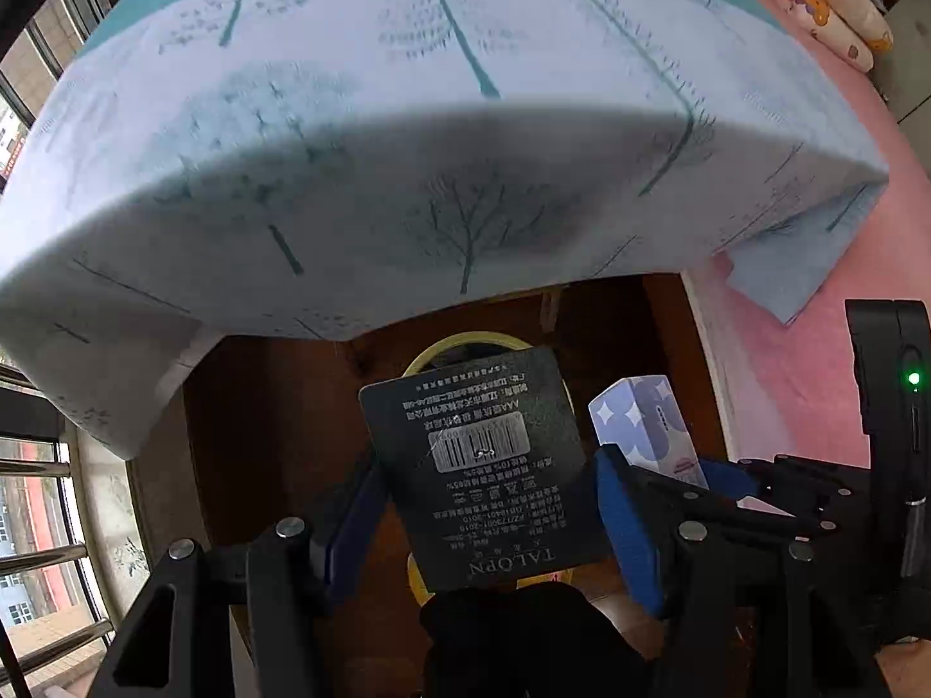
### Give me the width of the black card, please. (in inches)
2.2 inches.

